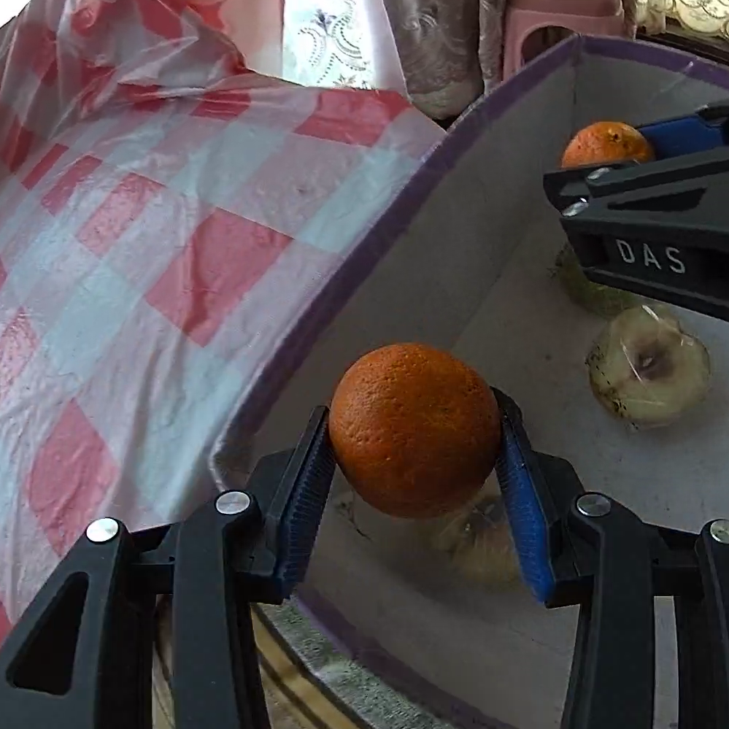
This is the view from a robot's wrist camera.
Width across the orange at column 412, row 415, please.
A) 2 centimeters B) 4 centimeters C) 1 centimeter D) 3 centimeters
B) 4 centimeters
